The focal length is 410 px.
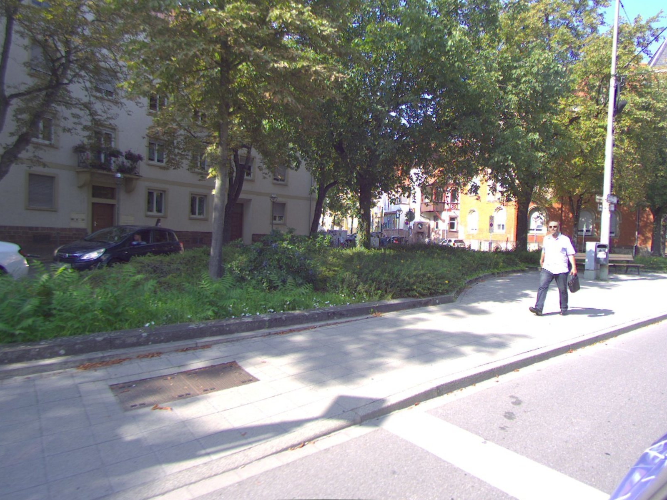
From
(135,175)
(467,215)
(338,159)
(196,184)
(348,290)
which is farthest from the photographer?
(467,215)

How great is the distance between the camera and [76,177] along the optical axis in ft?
69.4

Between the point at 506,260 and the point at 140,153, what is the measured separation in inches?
813

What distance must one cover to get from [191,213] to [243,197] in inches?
199

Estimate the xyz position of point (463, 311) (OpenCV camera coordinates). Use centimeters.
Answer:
(229, 104, 735)

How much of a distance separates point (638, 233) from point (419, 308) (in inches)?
1612

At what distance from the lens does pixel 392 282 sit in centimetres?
791

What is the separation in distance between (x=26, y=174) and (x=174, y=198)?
27.0 ft

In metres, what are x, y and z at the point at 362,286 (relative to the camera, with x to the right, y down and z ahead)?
(0.52, 0.63, 7.53)

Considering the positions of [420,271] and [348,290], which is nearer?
[348,290]

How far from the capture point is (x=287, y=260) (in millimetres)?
7700

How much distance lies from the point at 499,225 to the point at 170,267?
39373 mm

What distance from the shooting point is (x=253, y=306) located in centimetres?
614

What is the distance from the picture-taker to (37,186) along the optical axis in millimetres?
19666

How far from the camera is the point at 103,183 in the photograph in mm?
22407

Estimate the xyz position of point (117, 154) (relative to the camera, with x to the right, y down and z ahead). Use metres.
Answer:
(-11.46, -4.88, 21.74)

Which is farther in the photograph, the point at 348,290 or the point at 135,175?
the point at 135,175

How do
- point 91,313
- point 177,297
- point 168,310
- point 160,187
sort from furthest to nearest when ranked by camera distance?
point 160,187, point 177,297, point 168,310, point 91,313

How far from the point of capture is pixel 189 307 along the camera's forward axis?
226 inches

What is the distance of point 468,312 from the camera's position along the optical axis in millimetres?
7322

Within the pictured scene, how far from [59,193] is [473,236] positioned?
3949 cm

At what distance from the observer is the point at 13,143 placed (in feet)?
49.5

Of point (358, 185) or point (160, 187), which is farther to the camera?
point (160, 187)
